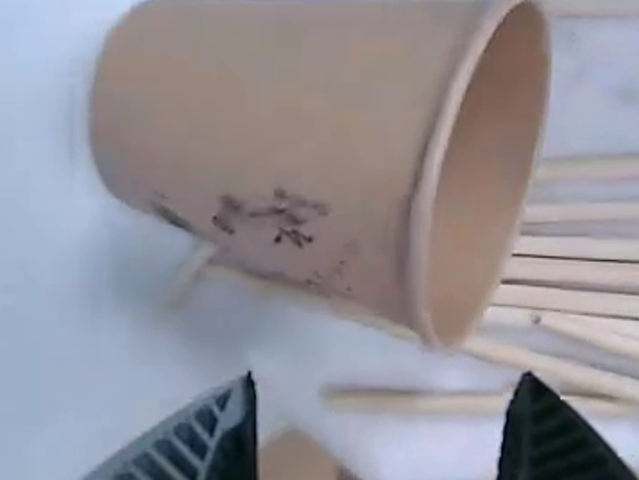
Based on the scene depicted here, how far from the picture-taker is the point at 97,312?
0.24 meters

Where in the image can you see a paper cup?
[303,156]

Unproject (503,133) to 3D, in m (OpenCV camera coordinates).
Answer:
(0.043, -0.025, 0.191)

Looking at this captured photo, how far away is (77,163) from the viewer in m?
0.24

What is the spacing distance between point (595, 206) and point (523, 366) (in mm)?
42

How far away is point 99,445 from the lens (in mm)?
236

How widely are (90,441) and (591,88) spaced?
16.9 centimetres

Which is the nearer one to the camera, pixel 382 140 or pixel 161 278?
pixel 382 140

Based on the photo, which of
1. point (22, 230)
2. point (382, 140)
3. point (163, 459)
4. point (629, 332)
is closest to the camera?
point (163, 459)

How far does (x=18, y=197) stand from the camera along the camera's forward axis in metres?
0.25

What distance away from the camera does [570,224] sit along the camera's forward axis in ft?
0.65

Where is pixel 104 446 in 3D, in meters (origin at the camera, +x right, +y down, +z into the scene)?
(-0.063, 0.061, 0.235)

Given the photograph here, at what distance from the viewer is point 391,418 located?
0.21 m

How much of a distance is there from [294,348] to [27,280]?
88mm

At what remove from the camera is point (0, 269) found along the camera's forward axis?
0.25 meters

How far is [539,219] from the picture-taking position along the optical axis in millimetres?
200

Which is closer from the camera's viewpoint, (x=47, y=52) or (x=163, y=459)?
(x=163, y=459)

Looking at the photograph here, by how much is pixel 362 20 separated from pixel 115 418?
142mm
